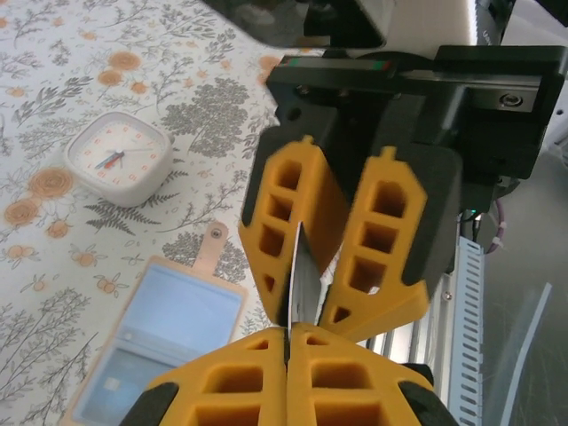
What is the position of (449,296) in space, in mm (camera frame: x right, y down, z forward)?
(203, 101, 417)

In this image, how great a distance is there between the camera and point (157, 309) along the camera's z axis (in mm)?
321

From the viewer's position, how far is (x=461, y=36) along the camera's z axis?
102 millimetres

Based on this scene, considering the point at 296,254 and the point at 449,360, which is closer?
the point at 296,254

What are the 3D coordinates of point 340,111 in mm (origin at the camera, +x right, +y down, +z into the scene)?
(22, -37, 128)

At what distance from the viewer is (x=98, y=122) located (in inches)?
14.54

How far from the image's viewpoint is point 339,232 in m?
0.146

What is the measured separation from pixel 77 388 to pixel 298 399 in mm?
300

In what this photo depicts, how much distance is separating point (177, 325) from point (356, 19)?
11.70 inches

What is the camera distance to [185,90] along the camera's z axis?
484 millimetres

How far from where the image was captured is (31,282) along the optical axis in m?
0.312

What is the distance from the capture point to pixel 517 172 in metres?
0.120

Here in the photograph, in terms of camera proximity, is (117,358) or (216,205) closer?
(117,358)

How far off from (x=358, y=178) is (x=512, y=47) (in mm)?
69

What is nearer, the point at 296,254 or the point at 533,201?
the point at 296,254

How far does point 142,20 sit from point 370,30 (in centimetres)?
56.2

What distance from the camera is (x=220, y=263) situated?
36.6 centimetres
